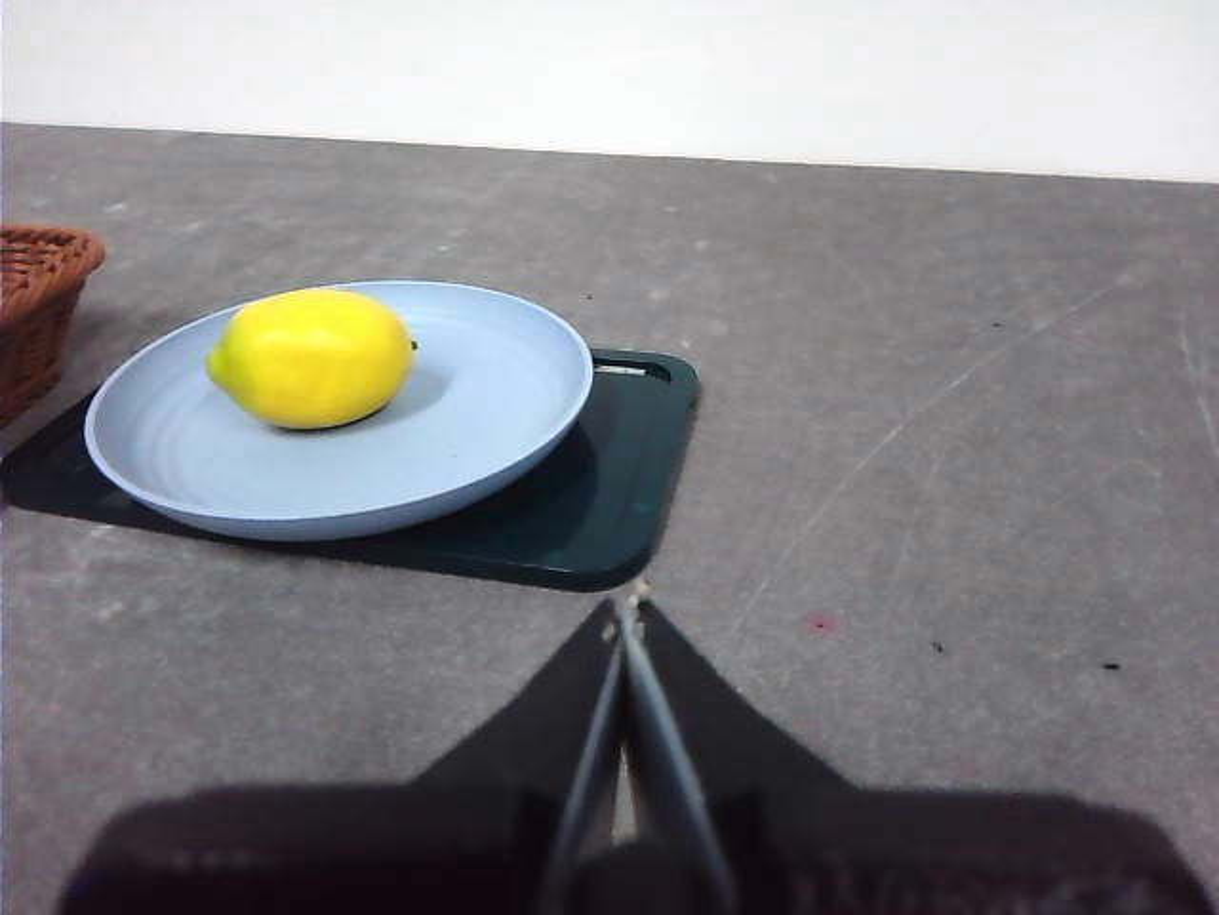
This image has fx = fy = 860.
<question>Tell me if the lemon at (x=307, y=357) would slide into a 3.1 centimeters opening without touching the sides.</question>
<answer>No.</answer>
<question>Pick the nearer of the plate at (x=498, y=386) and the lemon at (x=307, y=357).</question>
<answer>The lemon.</answer>
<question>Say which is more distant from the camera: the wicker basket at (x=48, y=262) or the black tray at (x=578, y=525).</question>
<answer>The wicker basket.</answer>
